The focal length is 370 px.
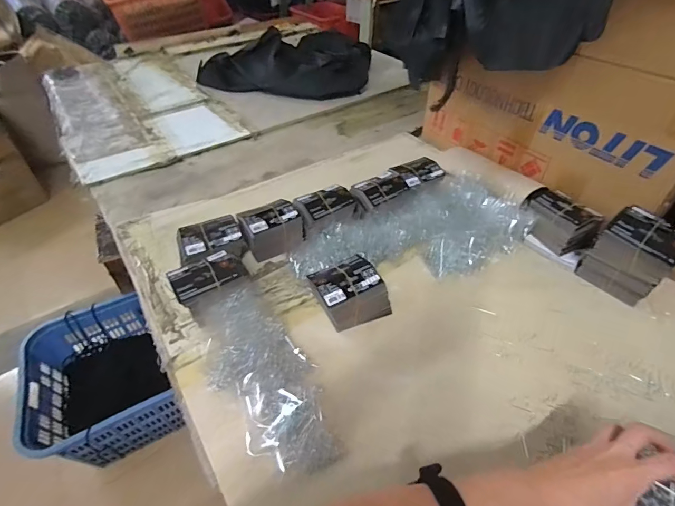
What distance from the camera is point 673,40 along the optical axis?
53.9 cm

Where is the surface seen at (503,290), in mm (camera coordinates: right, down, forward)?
(287, 65, 634)

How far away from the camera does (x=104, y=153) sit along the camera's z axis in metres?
0.935

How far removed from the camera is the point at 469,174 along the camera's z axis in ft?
2.585

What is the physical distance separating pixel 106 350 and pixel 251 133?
850 mm

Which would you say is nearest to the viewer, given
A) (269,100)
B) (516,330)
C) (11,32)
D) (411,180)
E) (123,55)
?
(516,330)

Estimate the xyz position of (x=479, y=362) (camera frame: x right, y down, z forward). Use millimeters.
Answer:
(215, 166, 553)

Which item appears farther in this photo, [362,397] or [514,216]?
[514,216]

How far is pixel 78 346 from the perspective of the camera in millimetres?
1152

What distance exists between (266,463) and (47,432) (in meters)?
0.872

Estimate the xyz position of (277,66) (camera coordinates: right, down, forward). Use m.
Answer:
(-0.192, -0.596, 1.165)

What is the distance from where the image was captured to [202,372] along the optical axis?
1.664 feet

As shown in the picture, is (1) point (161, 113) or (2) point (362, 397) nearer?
(2) point (362, 397)

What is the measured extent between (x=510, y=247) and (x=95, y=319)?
1182 millimetres

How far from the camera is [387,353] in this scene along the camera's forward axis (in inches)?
22.81

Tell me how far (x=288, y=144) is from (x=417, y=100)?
0.470m

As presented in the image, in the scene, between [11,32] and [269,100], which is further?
[11,32]

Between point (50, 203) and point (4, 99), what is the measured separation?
0.540 m

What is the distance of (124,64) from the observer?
1.385 meters

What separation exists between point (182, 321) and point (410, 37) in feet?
2.379

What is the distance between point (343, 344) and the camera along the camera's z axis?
0.578 meters

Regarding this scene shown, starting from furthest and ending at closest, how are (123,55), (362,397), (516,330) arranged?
(123,55)
(516,330)
(362,397)

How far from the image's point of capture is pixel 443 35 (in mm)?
731
